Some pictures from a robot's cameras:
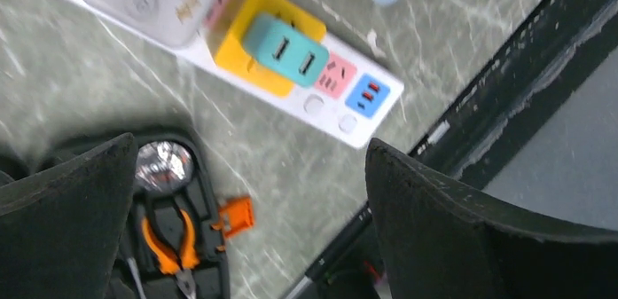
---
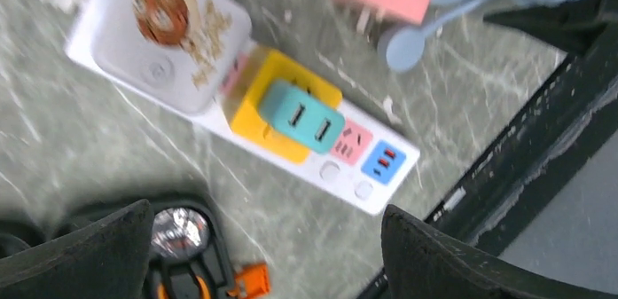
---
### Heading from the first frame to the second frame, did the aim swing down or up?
up

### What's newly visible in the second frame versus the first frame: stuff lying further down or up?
up

